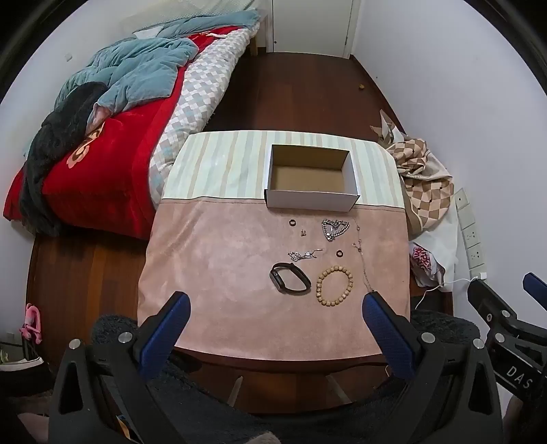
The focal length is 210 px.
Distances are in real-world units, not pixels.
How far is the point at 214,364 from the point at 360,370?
2.159ft

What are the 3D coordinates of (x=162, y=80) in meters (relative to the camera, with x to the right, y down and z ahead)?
(-0.404, -0.540, 0.522)

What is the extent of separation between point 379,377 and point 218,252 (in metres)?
0.839

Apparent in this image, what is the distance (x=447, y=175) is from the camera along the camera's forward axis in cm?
63.6

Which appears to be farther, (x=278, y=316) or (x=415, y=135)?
(x=415, y=135)

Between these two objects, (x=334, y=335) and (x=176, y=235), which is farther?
(x=176, y=235)

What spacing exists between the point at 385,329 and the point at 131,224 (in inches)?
28.08

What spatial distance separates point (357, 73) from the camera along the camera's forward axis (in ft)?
4.937

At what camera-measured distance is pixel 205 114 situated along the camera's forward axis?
594mm

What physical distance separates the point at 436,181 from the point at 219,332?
95.1cm

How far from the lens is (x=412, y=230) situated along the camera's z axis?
69.9 centimetres

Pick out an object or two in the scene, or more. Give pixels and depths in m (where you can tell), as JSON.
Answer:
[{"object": "table", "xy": [212, 273], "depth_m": 0.380}, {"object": "long thin necklace", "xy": [363, 260]}, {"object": "bed", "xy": [103, 137]}, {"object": "thin silver bracelet", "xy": [307, 255]}, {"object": "black smart band", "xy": [290, 278]}, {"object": "chunky silver chain", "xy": [335, 228]}]

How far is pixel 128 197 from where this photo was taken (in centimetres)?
47.9

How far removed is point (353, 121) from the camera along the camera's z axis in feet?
3.902

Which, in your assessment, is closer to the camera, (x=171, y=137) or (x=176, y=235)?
(x=176, y=235)

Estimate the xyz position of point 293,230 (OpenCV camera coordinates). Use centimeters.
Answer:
(3.6, -0.3, 41.5)

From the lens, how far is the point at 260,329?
344 millimetres

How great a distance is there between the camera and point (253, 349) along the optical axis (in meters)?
0.329
